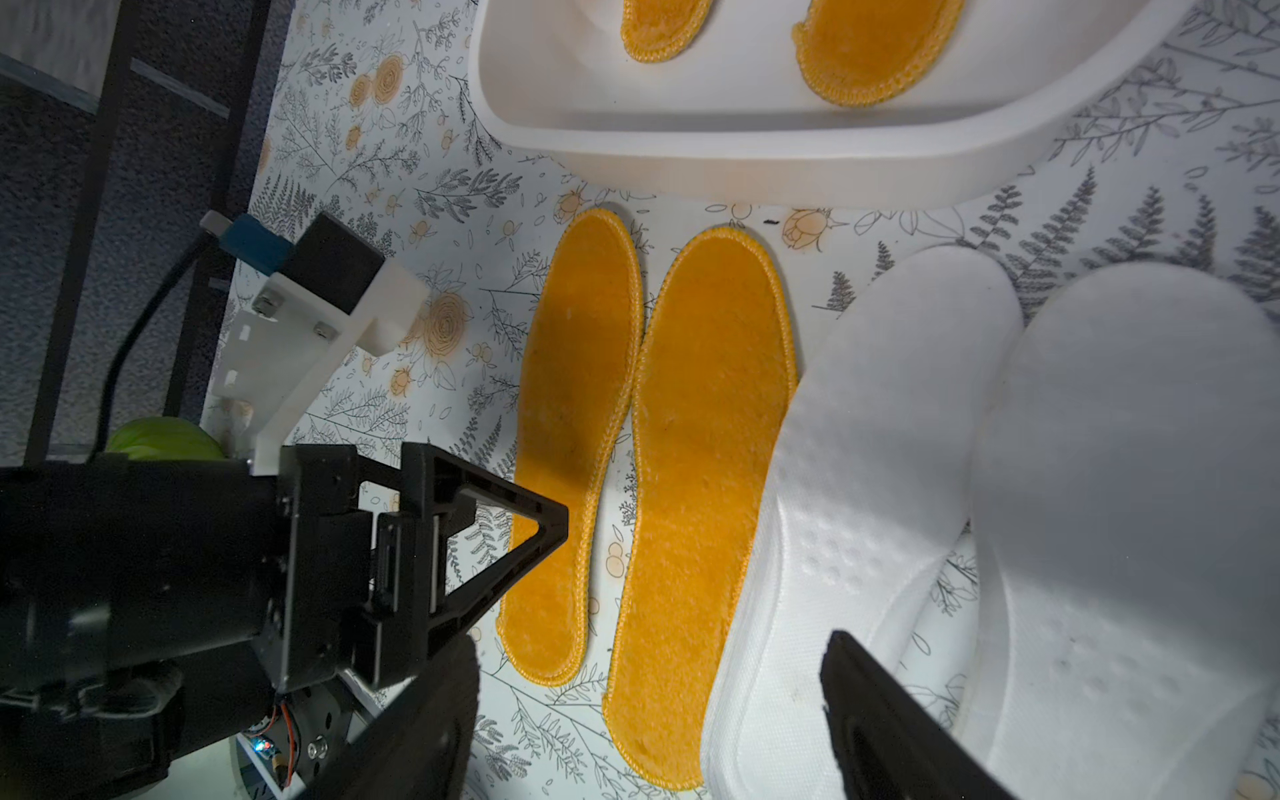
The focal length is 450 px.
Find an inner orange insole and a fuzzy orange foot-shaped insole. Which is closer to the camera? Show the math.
Inner orange insole: pixel (869, 45), depth ≈ 18.8 cm
Fuzzy orange foot-shaped insole: pixel (717, 357), depth ≈ 20.9 cm
Compare the depths: 18.8 < 20.9
Closer to the camera: inner orange insole
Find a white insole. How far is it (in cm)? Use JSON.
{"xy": [864, 509], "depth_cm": 17.4}
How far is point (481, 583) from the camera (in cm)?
16.6
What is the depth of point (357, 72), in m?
0.393
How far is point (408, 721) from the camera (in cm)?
7.2
